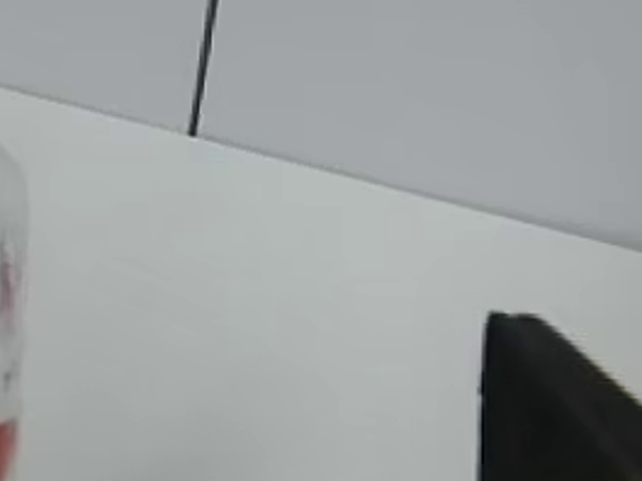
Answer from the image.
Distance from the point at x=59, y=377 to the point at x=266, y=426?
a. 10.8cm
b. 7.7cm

b

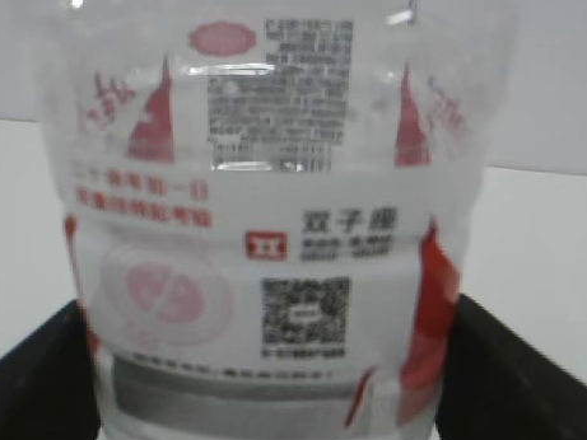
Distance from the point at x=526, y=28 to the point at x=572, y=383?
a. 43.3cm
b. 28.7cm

b

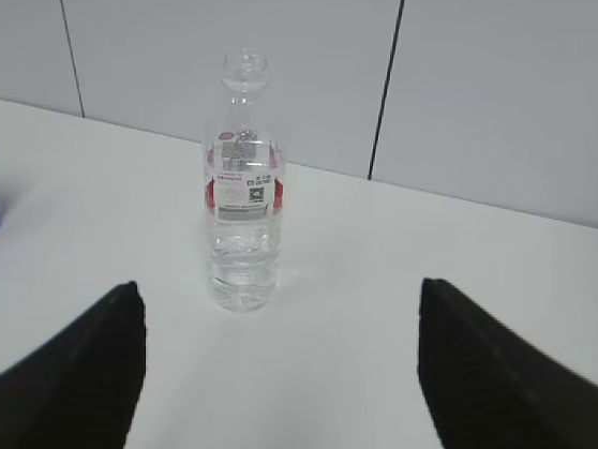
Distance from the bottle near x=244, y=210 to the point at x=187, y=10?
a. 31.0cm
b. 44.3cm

a

